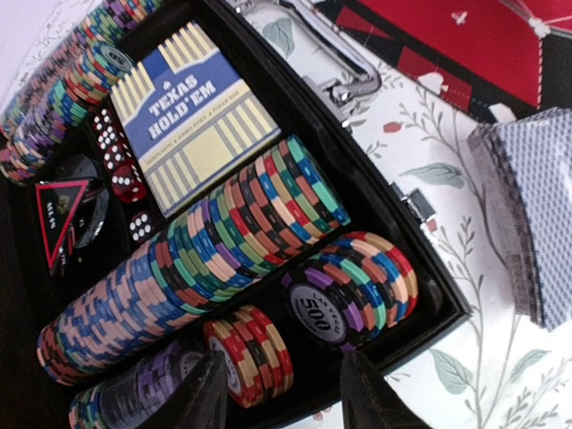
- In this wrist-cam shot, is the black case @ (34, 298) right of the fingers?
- No.
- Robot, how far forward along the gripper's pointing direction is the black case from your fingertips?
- 36 millimetres.
